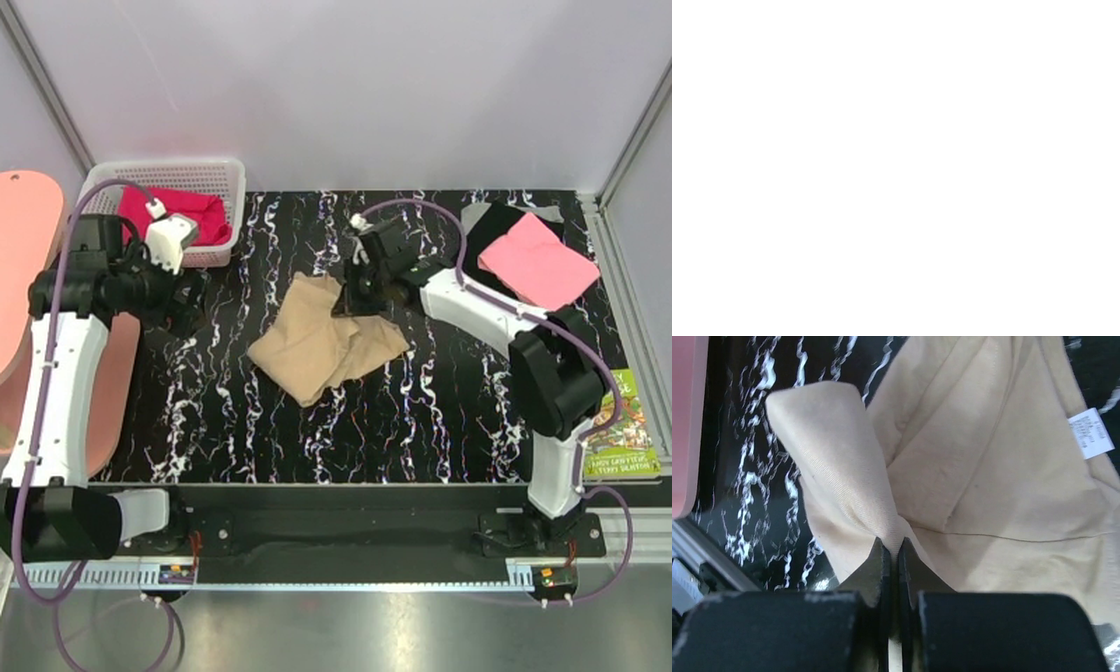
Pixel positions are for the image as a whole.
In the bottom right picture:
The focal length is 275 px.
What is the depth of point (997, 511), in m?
0.220
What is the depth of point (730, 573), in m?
0.454
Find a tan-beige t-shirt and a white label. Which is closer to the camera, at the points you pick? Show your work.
Tan-beige t-shirt: at (966, 455), depth ~ 22.1 cm
White label: at (1091, 431), depth ~ 18.8 cm
Comparison: 18.8 < 22.1
Closer to the camera: white label
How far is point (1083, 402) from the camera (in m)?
0.187
